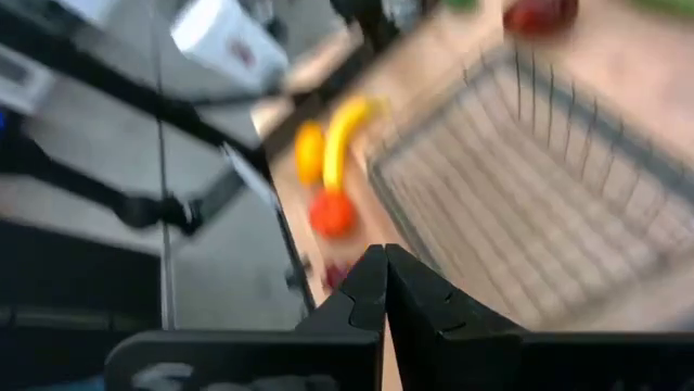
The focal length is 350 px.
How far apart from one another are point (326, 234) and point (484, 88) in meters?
0.327

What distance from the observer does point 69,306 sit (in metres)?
1.801

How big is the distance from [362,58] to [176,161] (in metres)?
2.602

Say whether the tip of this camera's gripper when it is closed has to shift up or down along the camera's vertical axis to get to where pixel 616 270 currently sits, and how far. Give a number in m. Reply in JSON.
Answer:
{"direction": "down", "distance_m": 0.058}

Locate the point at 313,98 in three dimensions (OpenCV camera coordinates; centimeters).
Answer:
(-6.6, -19.3, 68.4)

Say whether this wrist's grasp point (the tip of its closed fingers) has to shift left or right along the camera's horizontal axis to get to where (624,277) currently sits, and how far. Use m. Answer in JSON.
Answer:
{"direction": "right", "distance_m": 0.275}

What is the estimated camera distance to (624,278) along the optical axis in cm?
35.8

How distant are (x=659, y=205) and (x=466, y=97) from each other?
278 millimetres

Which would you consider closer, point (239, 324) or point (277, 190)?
point (277, 190)

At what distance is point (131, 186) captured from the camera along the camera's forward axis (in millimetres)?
3181

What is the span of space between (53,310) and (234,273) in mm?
878

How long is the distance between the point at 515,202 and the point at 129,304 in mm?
2292

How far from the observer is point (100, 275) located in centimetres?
203.1

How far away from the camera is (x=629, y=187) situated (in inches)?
15.00

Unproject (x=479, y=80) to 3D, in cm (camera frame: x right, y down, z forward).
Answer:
(20.1, -17.8, 53.2)

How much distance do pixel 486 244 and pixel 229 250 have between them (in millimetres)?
1888

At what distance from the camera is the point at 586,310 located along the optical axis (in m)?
0.368

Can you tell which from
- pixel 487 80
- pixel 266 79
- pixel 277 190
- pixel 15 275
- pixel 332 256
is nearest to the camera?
pixel 487 80

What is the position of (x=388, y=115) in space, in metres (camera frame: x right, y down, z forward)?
(0.072, -0.144, 0.617)

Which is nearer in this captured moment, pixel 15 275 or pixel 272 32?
pixel 15 275

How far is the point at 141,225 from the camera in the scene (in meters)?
0.729

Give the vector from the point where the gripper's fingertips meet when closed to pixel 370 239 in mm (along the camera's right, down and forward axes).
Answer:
(25, 47, 446)

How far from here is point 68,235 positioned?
2.040 meters

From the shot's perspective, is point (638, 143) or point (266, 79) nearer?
point (638, 143)

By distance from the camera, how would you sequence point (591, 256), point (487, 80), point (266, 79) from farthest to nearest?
point (266, 79) → point (487, 80) → point (591, 256)

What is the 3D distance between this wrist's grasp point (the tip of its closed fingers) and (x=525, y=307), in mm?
366

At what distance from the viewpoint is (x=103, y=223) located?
127.75 inches
